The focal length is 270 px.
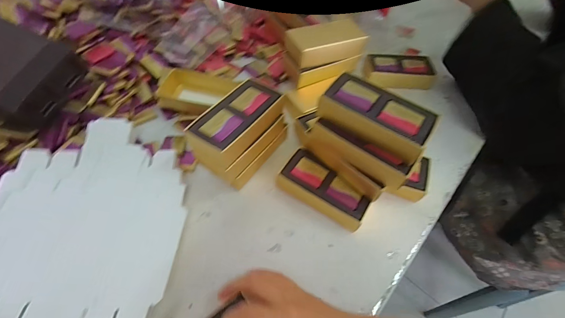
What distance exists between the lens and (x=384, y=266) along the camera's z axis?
316 millimetres

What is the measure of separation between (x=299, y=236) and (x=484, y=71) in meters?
0.401

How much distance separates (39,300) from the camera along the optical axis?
0.258 metres

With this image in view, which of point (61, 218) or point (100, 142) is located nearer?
point (61, 218)

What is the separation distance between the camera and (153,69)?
0.450m

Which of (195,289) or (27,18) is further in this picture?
(27,18)

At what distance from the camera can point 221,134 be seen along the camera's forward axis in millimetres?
295

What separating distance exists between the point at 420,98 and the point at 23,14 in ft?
2.120

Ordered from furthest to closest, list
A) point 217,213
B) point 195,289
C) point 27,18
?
point 27,18 > point 217,213 > point 195,289

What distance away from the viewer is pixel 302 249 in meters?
0.322

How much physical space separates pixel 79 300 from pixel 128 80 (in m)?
0.305

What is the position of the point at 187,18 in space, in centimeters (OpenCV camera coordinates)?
(-16.7, -24.6, 47.9)

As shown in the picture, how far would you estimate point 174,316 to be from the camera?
10.77 inches

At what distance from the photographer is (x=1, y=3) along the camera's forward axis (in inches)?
16.07

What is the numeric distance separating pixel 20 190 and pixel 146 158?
0.427 ft

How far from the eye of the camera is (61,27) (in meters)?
0.426

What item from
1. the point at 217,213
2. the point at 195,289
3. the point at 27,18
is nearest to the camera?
the point at 195,289

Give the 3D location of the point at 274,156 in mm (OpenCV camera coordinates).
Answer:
(-11, -4, 394)

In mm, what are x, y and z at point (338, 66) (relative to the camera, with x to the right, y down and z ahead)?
(87, -143, 422)

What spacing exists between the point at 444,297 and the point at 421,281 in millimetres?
97

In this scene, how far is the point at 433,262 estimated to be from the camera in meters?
1.129

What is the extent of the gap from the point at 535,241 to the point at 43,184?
767 millimetres
